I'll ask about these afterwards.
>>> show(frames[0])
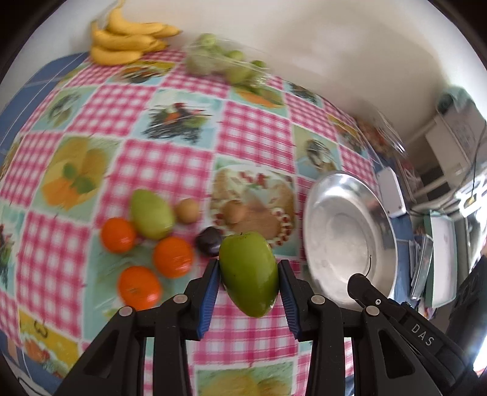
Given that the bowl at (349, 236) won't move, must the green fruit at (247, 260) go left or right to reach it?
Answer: right
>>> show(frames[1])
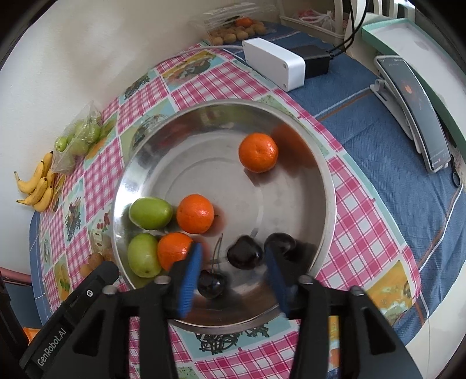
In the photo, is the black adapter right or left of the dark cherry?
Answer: right
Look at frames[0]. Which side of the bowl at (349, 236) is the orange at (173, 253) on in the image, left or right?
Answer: left
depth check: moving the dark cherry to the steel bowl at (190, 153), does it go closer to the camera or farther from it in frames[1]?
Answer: farther
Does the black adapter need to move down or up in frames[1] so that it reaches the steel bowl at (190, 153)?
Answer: down
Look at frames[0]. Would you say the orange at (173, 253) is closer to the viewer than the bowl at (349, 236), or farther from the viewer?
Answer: closer
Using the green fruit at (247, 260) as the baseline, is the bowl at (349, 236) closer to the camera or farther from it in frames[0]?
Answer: farther
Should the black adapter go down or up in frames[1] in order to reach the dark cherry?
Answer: down
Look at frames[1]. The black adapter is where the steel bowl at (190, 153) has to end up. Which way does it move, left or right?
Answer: right
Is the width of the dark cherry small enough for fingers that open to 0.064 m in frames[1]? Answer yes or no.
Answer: Yes
